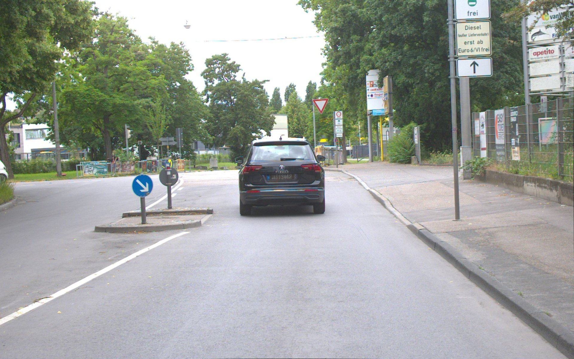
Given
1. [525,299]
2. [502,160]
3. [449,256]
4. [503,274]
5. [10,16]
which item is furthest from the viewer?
[10,16]

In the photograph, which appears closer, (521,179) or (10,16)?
(521,179)

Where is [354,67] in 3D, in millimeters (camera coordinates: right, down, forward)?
(4255, -6642, 62967)

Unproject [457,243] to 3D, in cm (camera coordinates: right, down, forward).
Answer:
(245, 95, 1456)

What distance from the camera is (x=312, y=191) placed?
20.5 meters

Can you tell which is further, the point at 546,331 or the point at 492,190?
the point at 492,190

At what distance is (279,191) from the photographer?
20.5 meters

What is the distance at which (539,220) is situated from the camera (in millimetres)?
16728

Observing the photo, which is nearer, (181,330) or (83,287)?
(181,330)

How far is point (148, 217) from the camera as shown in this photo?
2180 centimetres

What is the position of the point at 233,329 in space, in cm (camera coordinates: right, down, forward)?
(-45, 132, 885)

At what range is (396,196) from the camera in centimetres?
2492

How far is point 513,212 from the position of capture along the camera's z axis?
1844 centimetres

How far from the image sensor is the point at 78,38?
34.2 meters

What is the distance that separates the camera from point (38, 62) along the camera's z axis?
41295mm

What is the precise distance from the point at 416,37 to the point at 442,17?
1.68 metres

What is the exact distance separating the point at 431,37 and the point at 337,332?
37597 mm

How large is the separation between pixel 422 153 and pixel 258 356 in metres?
37.5

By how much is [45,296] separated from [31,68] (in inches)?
1220

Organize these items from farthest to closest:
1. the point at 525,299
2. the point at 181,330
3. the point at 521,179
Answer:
the point at 521,179
the point at 525,299
the point at 181,330

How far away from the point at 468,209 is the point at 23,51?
21.5 meters

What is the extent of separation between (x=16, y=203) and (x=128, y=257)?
16098 mm

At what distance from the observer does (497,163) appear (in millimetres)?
25865
